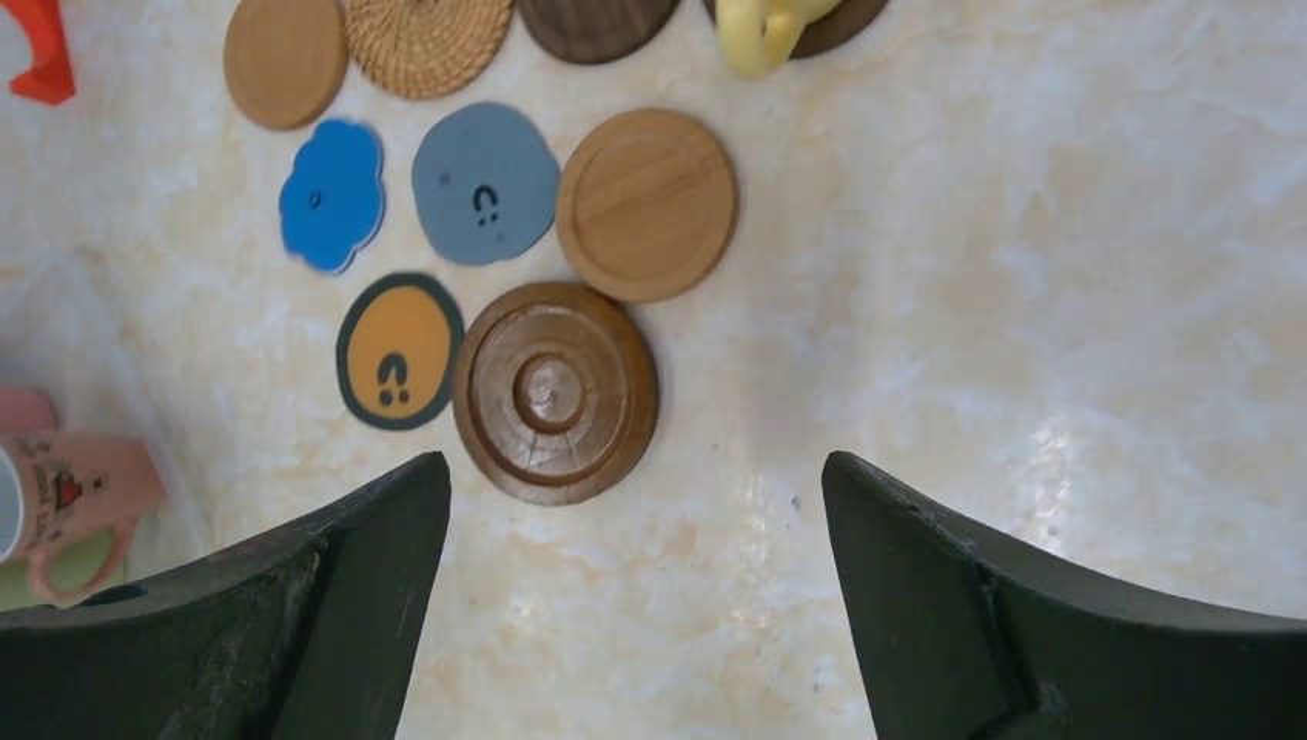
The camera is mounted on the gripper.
Q1. Given that the black-rimmed coaster at column 398, row 349 won't move, must the coasters at column 645, row 204 go left or right to reach it?
A1. left

Q2. which way does the black-rimmed coaster at column 398, row 349 move in the image to get to the coasters at column 645, row 204, up or down?
A2. up

Q3. Camera directions only: what left/right, up/down and forward/back move takes the black-rimmed coaster at column 398, row 349 to the dark ringed coaster at column 554, row 392? [centimetres] Use signs: + is right and up and forward.
A3. [+9.1, -2.3, -3.6]

Q4. Does the width of the coasters at column 645, row 204 fall short of 20 cm? Answer yes or no.
A4. Yes.

